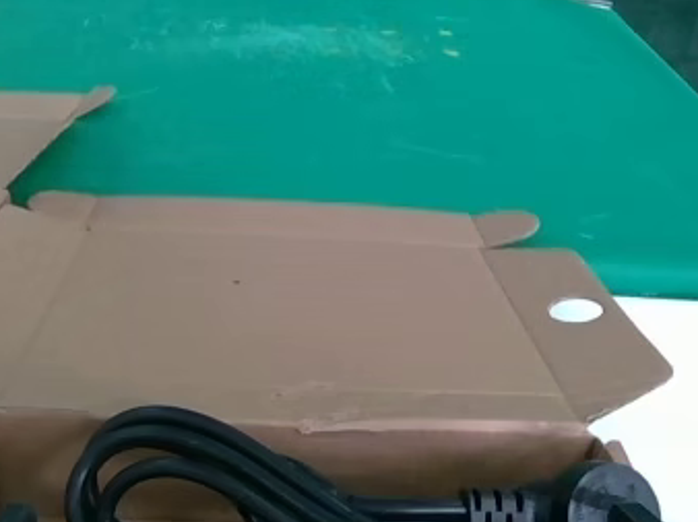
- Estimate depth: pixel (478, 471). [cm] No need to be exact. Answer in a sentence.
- Pixel (478, 471) sits about 34 cm away.
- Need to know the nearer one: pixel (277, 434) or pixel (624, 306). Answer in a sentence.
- Pixel (277, 434) sits closer.
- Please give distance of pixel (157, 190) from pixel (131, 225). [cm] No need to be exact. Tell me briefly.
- Close to 6 cm.
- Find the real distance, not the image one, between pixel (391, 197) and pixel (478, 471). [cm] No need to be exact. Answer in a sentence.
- The distance is about 23 cm.
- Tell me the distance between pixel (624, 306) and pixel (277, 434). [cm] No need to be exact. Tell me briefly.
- Approximately 25 cm.
